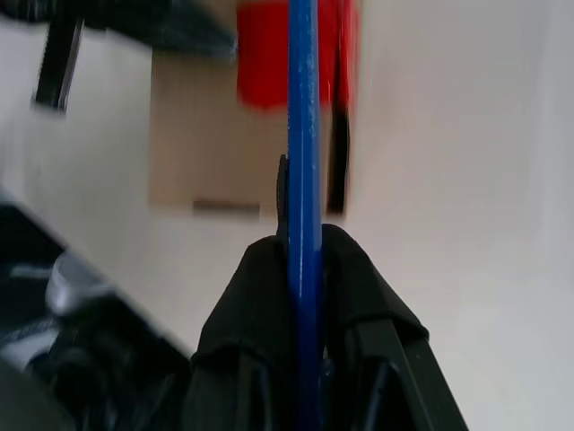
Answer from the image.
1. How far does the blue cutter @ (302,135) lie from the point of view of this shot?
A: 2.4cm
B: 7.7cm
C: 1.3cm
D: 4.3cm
B
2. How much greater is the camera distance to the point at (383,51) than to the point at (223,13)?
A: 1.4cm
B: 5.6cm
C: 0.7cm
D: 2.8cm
B
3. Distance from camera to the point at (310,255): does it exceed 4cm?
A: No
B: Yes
B
